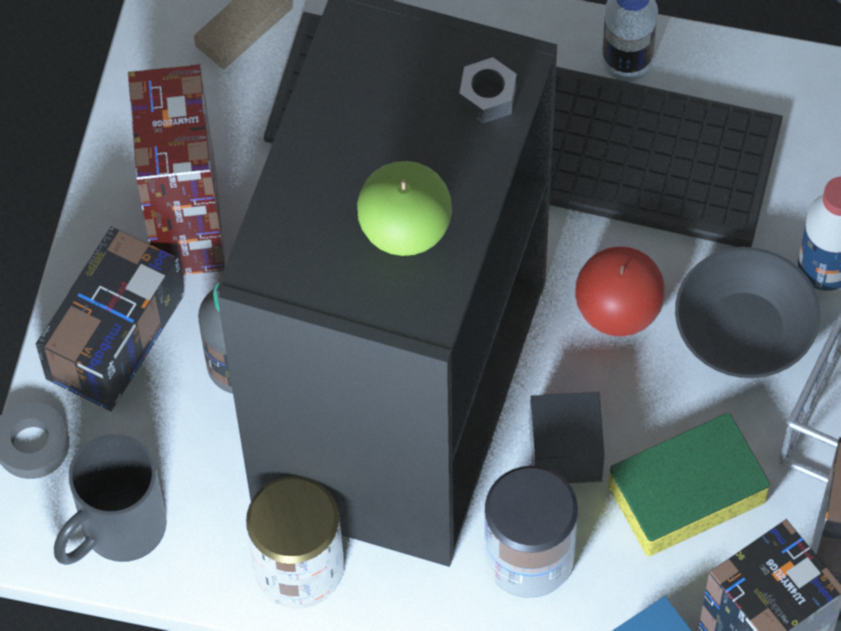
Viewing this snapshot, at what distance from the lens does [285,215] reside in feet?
7.571

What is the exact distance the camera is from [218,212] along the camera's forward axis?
2.712 metres

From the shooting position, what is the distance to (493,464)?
104.62 inches

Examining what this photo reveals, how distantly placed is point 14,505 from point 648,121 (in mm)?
640

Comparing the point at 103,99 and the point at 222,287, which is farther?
the point at 103,99

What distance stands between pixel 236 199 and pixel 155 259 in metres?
0.133

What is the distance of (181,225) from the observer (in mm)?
2653

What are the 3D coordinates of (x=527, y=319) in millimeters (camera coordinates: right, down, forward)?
(91, 3, 2704)

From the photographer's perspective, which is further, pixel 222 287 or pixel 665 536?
pixel 665 536

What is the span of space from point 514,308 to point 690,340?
15.2cm

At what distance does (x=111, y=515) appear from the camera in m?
2.532

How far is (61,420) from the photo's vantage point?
8.724 feet

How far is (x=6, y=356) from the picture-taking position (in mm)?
3666

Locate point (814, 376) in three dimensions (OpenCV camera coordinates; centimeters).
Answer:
(32.0, 5.0, 259.6)

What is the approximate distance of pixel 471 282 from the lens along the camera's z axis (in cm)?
228.2

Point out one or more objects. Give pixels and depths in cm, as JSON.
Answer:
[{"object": "can", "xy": [295, 541], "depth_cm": 251.2}]

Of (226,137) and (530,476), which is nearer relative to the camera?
(530,476)

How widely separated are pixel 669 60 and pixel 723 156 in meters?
0.115
